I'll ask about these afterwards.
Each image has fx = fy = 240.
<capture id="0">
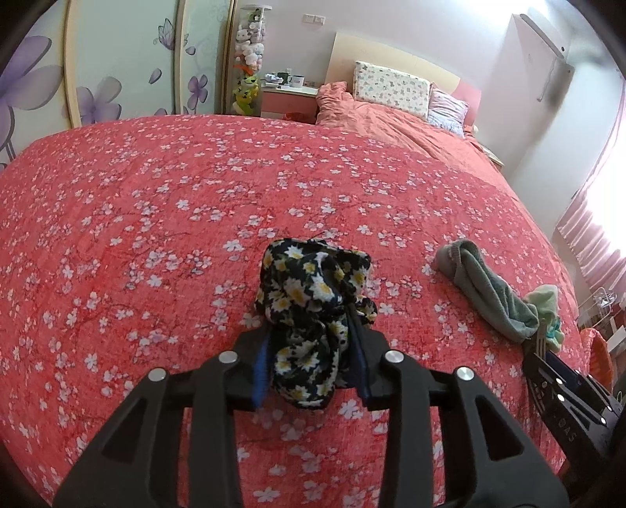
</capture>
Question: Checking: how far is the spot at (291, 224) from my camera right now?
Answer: 17.6 centimetres.

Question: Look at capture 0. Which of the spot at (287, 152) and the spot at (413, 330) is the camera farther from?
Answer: The spot at (287, 152).

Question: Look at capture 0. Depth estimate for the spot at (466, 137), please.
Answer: 160.9 centimetres.

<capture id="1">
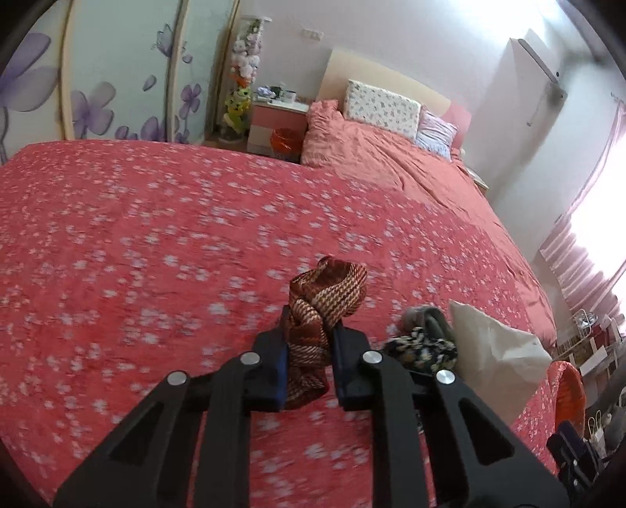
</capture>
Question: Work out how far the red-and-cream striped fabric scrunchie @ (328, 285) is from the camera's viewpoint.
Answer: 11.8 centimetres.

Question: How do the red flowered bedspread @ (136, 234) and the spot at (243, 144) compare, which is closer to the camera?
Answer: The red flowered bedspread @ (136, 234).

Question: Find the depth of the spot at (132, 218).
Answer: 19.2 centimetres.

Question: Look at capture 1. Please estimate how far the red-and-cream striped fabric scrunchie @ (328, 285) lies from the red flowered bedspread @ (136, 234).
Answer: 18.9 centimetres.

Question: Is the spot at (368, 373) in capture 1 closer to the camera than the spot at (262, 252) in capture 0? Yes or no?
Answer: Yes.

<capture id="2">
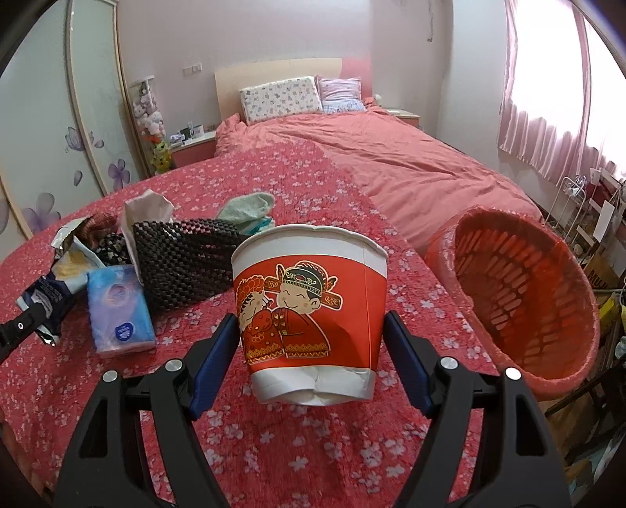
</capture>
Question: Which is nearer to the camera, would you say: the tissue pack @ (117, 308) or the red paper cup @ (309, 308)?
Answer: The red paper cup.

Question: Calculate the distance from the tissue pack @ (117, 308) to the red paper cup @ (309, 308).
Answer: 15.6 centimetres.

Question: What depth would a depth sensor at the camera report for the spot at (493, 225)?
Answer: 27.8 centimetres.

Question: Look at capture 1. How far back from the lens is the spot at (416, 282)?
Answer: 24.8 centimetres.

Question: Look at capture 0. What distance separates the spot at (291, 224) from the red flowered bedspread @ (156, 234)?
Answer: 10.0 centimetres.

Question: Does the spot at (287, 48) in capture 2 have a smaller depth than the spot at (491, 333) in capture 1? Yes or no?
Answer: No.

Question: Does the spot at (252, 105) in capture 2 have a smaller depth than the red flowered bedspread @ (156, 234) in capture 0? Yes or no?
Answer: No.

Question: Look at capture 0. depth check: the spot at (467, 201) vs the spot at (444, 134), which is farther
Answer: The spot at (444, 134).

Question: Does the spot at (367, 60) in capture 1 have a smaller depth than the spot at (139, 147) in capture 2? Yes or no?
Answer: Yes.

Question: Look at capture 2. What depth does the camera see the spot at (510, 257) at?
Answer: 28.9 centimetres.

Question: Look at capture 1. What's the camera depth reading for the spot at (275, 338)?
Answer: 9.2 centimetres.

